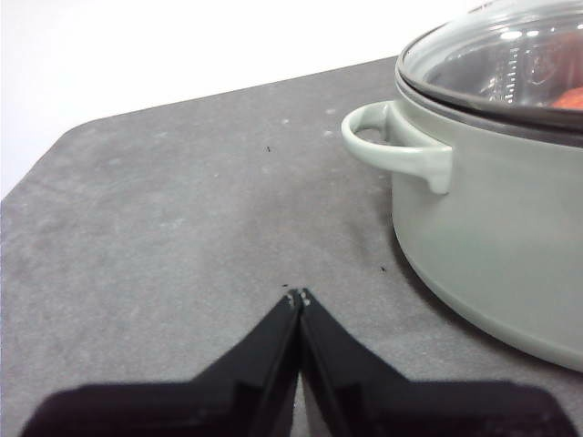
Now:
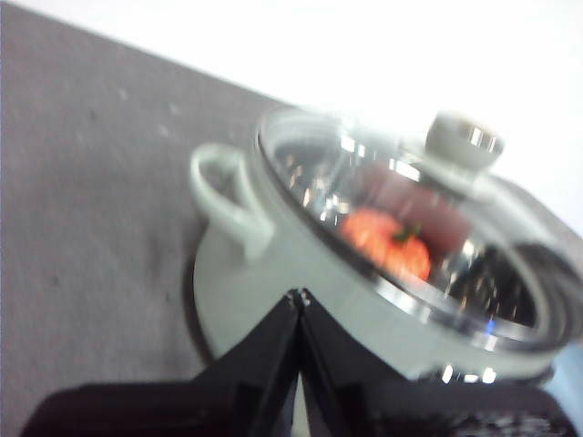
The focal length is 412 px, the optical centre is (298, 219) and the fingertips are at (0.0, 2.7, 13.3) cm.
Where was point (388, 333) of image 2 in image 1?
out of view
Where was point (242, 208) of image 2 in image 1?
[410, 146]
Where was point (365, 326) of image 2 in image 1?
out of view
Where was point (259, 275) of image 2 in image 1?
[458, 203]
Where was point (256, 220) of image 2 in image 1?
[430, 150]
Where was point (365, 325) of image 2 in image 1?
out of view
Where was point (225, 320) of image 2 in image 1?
[444, 267]
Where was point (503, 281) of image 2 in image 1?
out of view
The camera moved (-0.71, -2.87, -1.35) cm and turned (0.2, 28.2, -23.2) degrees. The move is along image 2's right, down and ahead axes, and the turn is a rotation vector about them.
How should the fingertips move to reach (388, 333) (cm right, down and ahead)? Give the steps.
Match in image 1: out of view, so can't triangulate
Depth by eye ≈ 20.1 cm
Right of the camera = (x - centre x) × depth / focal length = (388 - 298) × 20.1 / 412 = 4.4 cm
Down from the camera = (y - centre y) × depth / focal length = (333 - 219) × 20.1 / 412 = 5.6 cm
From the fingertips = (right, down, depth) - fingertips = (4.4, 5.6, 20.1) - (0.0, 2.7, 13.3) = (4.4, 2.9, 6.8) cm
Is that point where the fingertips would close? no
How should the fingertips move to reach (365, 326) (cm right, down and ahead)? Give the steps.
Match in image 1: out of view, so can't triangulate
Depth by eye ≈ 20.3 cm
Right of the camera = (x - centre x) × depth / focal length = (365 - 298) × 20.3 / 412 = 3.3 cm
Down from the camera = (y - centre y) × depth / focal length = (326 - 219) × 20.3 / 412 = 5.3 cm
From the fingertips = (right, down, depth) - fingertips = (3.3, 5.3, 20.3) - (0.0, 2.7, 13.3) = (3.3, 2.6, 7.0) cm
Is that point where the fingertips would close? no
